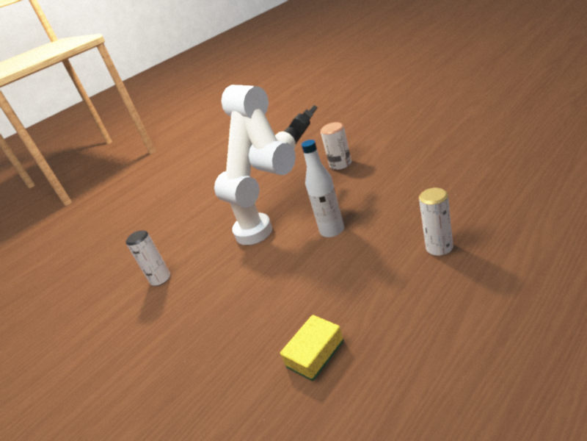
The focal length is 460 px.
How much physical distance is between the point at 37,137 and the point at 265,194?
5.986ft

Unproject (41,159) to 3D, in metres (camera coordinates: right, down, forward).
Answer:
(-0.851, -0.204, 1.546)

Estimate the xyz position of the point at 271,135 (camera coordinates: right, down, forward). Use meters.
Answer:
(-0.049, -0.191, 1.033)

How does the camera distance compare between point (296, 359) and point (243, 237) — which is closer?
point (296, 359)

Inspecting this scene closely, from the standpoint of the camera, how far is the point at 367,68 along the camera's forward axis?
6.488 ft

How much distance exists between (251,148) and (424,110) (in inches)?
27.80

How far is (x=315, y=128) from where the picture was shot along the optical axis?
5.268 feet

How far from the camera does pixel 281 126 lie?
1702 millimetres

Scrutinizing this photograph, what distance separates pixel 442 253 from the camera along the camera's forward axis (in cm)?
91.3

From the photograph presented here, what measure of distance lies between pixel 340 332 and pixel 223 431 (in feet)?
0.812

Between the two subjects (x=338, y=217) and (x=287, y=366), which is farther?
(x=338, y=217)

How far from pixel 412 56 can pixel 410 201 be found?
1.100 meters

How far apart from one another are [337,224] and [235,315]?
0.310m

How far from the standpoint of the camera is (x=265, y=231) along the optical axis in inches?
44.29

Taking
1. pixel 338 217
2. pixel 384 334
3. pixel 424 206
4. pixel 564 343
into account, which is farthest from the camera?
pixel 338 217

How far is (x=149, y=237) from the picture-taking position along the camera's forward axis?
1045 mm

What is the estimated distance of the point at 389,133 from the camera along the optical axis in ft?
4.666

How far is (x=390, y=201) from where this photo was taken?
3.677ft

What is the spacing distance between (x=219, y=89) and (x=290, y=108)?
25.81 inches

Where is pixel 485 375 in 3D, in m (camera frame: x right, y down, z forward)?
(0.288, 0.232, 0.688)

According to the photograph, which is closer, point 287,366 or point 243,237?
point 287,366

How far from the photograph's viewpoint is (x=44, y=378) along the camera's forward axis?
3.078 ft

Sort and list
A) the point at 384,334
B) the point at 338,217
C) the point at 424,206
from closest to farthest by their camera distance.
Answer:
1. the point at 384,334
2. the point at 424,206
3. the point at 338,217
